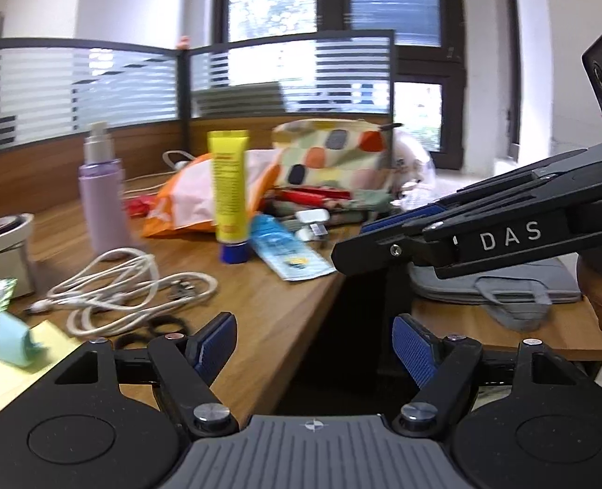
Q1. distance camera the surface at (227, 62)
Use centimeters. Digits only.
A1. 88.2

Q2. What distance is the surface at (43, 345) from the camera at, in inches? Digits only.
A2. 6.9

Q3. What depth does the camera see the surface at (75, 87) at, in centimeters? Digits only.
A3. 61.0

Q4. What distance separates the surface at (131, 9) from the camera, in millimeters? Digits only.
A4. 1296

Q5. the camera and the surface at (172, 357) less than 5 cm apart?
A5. No

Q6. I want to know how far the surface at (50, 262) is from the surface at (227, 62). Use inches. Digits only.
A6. 30.5

